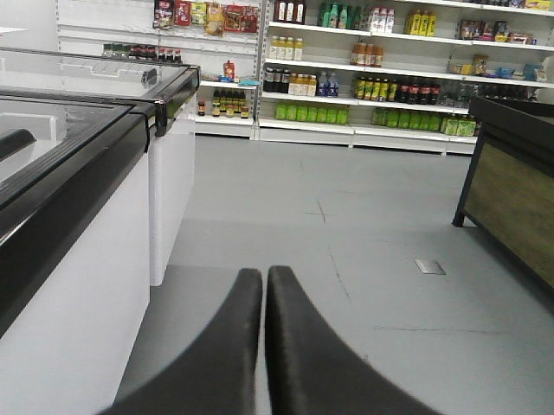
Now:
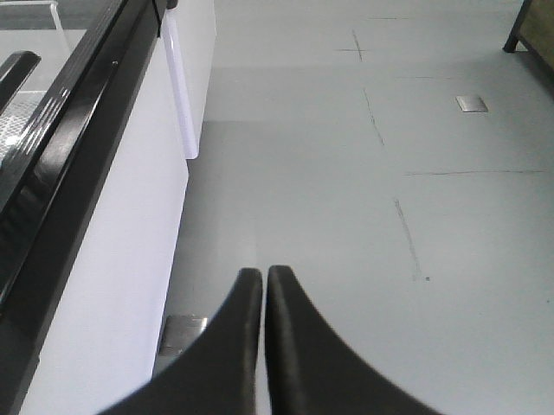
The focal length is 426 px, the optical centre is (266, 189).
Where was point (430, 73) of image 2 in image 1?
[389, 238]
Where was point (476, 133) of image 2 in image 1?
[437, 293]
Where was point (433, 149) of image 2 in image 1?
[397, 305]
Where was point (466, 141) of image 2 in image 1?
[428, 300]
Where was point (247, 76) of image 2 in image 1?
[217, 228]
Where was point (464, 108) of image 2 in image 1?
[423, 270]
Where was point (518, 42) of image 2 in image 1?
[465, 217]
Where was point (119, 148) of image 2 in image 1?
[91, 226]
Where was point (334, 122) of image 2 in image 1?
[300, 273]
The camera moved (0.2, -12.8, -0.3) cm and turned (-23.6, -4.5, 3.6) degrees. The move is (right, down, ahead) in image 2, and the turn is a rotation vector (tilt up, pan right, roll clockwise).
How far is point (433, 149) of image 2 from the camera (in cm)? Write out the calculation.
Same point in image 1: (397, 305)
Lens distortion: small
Corrected for the turn = (397, 305) rotated by (23.6, 4.5, -3.6) degrees = (433, 117)
Parallax in y = 117 - 149 = -32 px
Pixels from centre = 117 - 189 = -72 px
Depth = (focal length * move down - pixels from centre * move ahead) / parallax = (426 * (-12.8) - (-72) * (-0.3)) / (-32) = (-5452.8 - 21.6) / (-32) = -5474.4 / (-32) = 171.1 cm
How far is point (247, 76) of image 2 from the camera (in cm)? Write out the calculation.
Same point in image 1: (217, 228)
Lens distortion: small
Corrected for the turn = (217, 228) rotated by (23.6, 4.5, -3.6) degrees = (246, 50)
Parallax in y = 50 - 76 = -26 px
Pixels from centre = 50 - 189 = -139 px
Depth = (focal length * move down - pixels from centre * move ahead) / parallax = (426 * (-12.8) - (-139) * (-0.3)) / (-26) = (-5452.8 - 41.7) / (-26) = -5494.5 / (-26) = 211.3 cm
